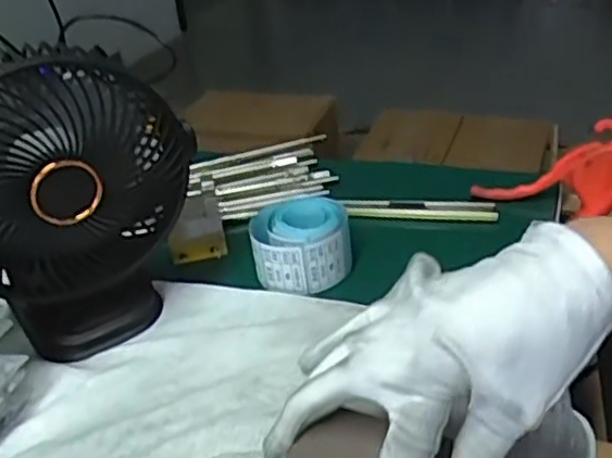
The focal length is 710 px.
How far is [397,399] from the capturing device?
11.48 inches

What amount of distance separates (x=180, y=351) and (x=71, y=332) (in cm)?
7.6

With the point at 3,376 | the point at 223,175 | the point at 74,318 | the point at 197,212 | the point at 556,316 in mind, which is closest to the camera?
the point at 556,316

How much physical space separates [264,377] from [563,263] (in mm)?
200

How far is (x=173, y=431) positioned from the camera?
0.393 meters

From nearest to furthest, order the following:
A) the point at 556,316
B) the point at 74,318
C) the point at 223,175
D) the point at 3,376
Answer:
the point at 556,316
the point at 3,376
the point at 74,318
the point at 223,175

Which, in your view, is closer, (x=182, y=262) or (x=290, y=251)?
(x=290, y=251)

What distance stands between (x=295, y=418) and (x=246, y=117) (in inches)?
46.56

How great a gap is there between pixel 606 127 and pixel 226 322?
0.298 metres

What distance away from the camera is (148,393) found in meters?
0.421

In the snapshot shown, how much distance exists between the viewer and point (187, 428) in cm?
39.3

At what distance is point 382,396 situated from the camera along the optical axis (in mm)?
300

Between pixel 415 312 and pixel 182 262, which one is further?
pixel 182 262

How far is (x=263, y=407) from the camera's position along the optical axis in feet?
1.323

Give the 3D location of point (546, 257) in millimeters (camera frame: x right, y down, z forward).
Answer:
(99, 12, 293)

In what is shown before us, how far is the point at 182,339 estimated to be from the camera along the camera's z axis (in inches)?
17.79

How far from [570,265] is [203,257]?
1.038 feet

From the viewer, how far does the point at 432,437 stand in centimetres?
28.1

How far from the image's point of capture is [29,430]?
40.7 cm

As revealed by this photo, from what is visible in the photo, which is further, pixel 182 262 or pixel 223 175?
pixel 223 175

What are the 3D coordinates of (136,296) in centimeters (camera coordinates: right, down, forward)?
(-11.7, 4.7, 49.7)

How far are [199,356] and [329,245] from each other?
11.2cm

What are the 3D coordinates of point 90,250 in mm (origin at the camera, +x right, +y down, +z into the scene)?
(-131, 13, 439)
